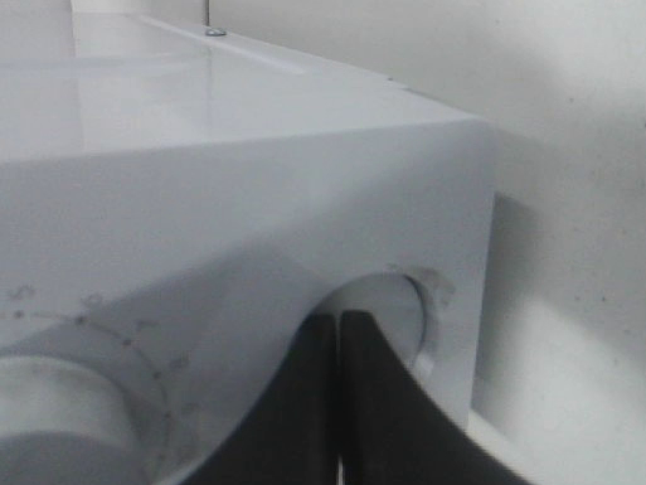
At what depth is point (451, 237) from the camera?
11.8 cm

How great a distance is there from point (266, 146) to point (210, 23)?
0.242 m

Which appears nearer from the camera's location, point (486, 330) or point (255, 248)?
point (255, 248)

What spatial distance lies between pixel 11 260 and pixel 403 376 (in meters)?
0.058

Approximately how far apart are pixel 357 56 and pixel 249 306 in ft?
0.384

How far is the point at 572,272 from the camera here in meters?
0.132

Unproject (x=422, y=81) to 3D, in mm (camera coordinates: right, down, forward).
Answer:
(27, -43, 167)

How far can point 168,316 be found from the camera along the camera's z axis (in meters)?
0.098

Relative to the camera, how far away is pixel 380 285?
0.116 m

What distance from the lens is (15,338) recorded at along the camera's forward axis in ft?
0.292

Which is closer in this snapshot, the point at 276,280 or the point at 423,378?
the point at 276,280

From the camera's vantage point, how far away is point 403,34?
6.83 inches

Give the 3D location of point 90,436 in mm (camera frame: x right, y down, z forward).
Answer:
(-30, 25, 84)

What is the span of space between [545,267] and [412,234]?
0.041 metres

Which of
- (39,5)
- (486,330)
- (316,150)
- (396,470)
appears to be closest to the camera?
(396,470)

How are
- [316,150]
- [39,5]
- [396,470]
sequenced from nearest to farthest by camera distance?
[396,470]
[316,150]
[39,5]

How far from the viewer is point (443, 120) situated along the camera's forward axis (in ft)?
0.367

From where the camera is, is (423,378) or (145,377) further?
(423,378)

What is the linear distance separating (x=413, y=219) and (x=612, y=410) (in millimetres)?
57

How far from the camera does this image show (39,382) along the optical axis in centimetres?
8.5

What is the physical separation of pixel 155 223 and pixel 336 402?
0.041 meters

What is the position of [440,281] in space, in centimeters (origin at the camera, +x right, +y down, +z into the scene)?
(2.2, 0.7, 12.1)

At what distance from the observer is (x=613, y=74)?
117mm
